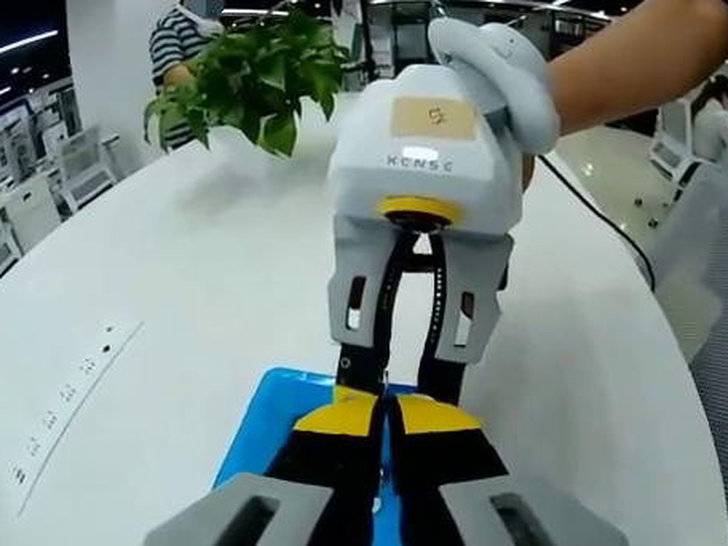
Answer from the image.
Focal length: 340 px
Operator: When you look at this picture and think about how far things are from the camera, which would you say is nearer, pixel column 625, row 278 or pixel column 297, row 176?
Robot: Pixel column 625, row 278.
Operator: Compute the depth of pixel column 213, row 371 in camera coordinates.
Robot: ~0.275 meters.
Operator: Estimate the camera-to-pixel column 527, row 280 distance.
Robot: ~0.331 meters.
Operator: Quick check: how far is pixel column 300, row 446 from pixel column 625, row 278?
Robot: ~0.395 meters.
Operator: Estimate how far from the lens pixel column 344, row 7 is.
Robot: ~1.550 meters.
